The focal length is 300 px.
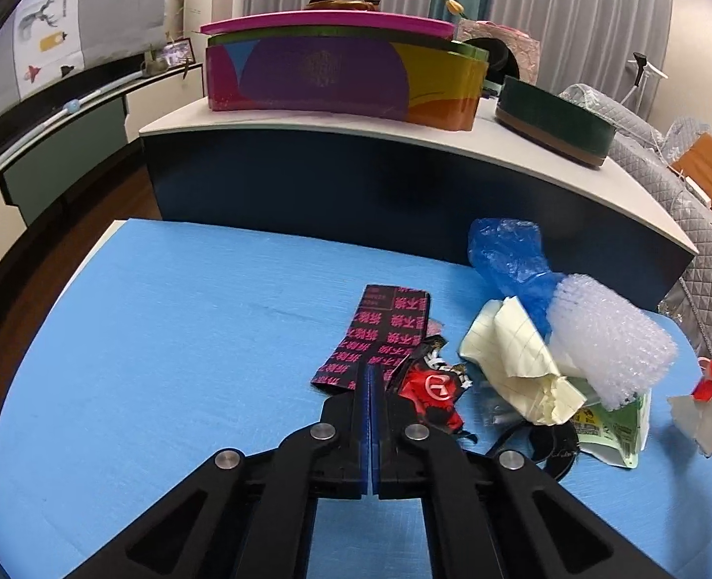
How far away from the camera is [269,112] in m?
0.21

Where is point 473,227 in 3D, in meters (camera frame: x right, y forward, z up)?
(0.080, 0.195, 0.043)

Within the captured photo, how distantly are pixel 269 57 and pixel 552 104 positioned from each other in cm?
25.4

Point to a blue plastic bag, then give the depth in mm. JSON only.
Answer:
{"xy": [509, 255], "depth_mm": 174}

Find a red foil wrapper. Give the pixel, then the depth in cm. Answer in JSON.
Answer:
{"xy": [435, 393], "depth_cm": 14.5}

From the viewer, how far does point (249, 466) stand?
67 mm

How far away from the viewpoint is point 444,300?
8.68 inches

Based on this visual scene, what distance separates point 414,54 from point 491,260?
0.516ft

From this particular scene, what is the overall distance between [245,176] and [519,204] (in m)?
0.22

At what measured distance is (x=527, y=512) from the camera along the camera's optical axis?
43mm

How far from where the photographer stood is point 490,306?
195mm

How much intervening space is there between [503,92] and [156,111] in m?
1.40

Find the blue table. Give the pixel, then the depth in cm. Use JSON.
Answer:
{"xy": [173, 344], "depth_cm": 17.6}

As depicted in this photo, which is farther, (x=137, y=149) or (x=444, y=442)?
(x=137, y=149)

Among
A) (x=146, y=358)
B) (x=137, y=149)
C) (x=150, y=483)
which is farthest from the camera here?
(x=137, y=149)

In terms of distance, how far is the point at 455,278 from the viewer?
0.24 m

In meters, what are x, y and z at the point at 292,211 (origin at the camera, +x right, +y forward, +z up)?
(-0.053, 0.246, 0.065)

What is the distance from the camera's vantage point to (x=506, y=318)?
0.14 m

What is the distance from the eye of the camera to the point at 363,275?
233 millimetres

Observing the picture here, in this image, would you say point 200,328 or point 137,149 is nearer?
point 200,328

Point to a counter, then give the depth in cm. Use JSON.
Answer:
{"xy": [519, 146], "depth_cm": 21.8}
